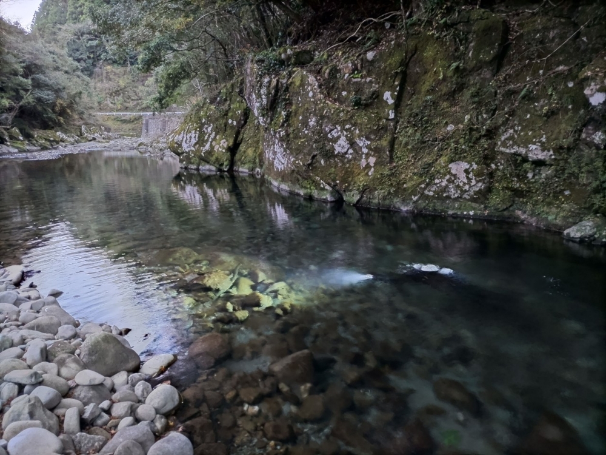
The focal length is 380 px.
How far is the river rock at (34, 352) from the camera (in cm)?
355.5
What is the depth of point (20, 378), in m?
3.127
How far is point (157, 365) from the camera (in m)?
3.836
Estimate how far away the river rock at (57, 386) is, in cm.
321.1
